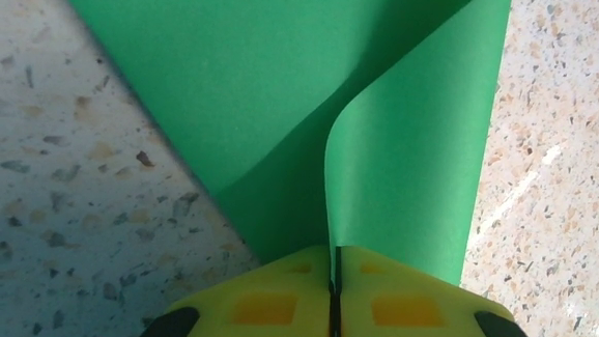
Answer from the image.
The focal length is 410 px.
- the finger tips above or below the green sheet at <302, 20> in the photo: Below.
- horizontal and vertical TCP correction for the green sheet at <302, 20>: Left 0 inches, then up 2 inches.
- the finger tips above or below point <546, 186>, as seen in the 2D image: Below.
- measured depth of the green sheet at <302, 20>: 3 inches.
